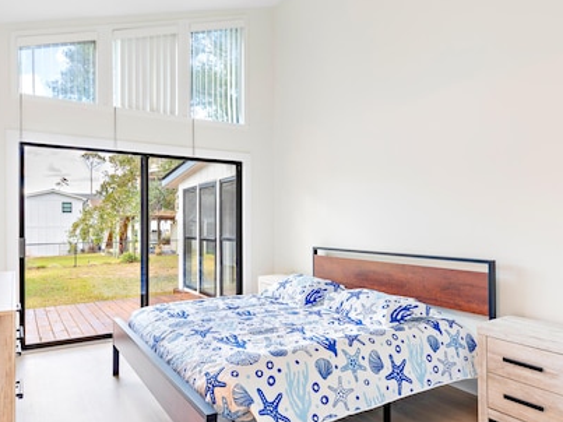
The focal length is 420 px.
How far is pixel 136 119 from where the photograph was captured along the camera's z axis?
4614mm

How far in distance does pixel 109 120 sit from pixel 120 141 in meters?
0.24

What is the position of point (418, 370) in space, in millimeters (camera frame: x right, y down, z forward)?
(845, 992, 2556)

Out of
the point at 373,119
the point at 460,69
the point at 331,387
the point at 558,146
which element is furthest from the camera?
the point at 373,119

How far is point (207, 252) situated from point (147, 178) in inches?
50.2

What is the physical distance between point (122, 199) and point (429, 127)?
128 inches

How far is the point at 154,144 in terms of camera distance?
4.71 metres

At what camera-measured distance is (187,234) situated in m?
5.22

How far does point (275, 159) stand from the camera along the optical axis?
18.1 feet

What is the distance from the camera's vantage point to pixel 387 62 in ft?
12.9

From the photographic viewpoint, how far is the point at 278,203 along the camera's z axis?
5472mm

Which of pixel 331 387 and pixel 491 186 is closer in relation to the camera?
pixel 331 387

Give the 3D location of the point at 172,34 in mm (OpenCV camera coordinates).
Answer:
(-1272, -2048, 4925)

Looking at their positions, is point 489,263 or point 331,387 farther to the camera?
point 489,263

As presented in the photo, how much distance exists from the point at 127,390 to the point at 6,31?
353 cm

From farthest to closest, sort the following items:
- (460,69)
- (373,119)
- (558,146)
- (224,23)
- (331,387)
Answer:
(224,23)
(373,119)
(460,69)
(558,146)
(331,387)

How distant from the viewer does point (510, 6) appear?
3.01m

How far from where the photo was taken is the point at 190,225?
528 cm

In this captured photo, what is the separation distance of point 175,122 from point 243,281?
83.1 inches

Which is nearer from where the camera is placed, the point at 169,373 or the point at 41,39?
the point at 169,373

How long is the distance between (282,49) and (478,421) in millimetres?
4584

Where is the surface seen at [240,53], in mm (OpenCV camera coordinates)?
(-523, -2001, 5420)

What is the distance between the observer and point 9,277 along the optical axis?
2.42 meters
